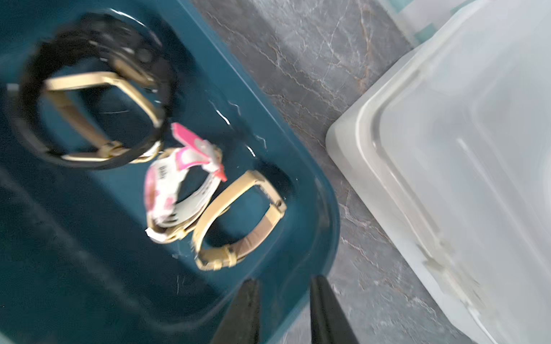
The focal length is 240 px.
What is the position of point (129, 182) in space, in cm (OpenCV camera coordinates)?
(-10.4, 0.7, 17.8)

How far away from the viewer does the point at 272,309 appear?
15.5cm

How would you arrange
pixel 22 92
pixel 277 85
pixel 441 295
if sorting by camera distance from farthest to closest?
pixel 441 295
pixel 277 85
pixel 22 92

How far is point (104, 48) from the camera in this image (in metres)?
0.14

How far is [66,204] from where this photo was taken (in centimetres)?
16.9

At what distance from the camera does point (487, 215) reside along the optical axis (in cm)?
12.2

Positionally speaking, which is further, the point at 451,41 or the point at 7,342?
the point at 451,41

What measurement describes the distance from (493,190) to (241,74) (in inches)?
5.38

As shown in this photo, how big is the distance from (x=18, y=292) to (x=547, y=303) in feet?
0.91

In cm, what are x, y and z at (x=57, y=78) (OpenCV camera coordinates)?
(-13.2, -5.3, 14.9)

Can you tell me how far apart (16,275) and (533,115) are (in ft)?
0.88

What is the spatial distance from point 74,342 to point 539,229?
0.24 meters

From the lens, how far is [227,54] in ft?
0.43

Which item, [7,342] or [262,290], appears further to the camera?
[262,290]

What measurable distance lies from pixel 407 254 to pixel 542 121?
15.3 centimetres

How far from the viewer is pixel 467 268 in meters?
0.16

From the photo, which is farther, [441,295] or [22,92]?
[441,295]

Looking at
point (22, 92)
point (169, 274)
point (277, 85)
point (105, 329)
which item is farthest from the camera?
point (277, 85)

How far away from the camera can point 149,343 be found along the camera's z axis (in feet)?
0.56

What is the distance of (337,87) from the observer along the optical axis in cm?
22.3

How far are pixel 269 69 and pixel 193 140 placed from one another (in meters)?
0.10

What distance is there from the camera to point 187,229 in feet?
0.56

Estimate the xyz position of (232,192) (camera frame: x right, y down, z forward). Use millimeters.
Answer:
(-29, 12, 167)
